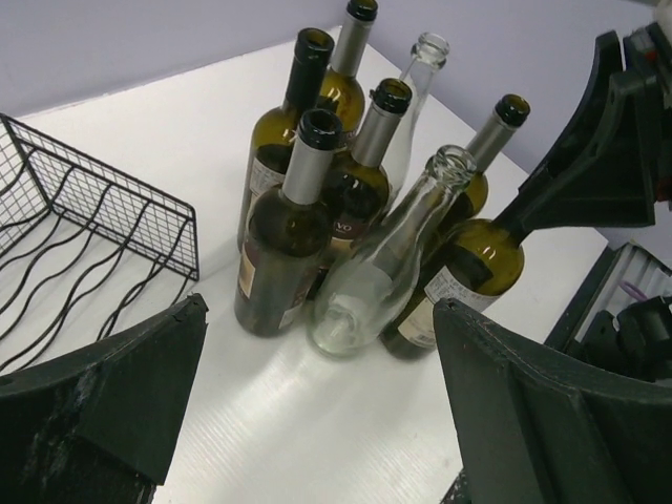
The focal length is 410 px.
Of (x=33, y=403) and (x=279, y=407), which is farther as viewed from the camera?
(x=279, y=407)

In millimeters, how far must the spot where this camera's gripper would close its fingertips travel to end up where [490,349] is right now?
67

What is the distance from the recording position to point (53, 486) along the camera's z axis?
7.1 centimetres

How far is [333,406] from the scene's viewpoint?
1.513ft

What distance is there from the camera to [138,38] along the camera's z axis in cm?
59.6

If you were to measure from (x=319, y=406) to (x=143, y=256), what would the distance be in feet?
0.902

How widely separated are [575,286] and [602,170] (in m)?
0.476

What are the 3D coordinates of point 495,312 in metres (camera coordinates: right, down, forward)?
(0.227, 0.080, 0.595)

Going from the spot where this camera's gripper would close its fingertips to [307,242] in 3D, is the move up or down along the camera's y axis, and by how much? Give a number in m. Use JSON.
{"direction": "up", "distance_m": 0.031}

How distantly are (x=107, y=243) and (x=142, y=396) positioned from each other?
455 mm

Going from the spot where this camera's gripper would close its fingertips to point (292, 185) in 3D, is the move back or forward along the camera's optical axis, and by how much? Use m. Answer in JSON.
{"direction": "forward", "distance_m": 0.152}

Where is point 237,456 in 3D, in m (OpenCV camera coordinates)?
(-0.101, 0.199, 0.409)

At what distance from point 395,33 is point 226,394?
2.615 feet

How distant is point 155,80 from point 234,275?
0.383 metres

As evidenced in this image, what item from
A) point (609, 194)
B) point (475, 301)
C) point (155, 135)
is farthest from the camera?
point (155, 135)

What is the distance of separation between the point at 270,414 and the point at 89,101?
523mm

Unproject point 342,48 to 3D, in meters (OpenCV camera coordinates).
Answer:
(0.004, -0.202, 0.397)

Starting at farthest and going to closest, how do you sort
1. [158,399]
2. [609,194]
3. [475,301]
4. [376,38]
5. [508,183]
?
[376,38]
[508,183]
[475,301]
[609,194]
[158,399]

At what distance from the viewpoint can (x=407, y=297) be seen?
38.4 centimetres

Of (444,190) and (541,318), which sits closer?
(444,190)

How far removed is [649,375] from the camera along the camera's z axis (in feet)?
1.614

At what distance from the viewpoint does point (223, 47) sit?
2.357ft

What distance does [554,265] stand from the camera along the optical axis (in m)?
0.682

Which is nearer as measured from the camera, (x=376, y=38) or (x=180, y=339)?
(x=180, y=339)

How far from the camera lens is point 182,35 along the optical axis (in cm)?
64.2

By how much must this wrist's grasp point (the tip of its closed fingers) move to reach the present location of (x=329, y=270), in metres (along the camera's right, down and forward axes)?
(-0.004, -0.005, 0.284)

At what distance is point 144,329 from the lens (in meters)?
0.111
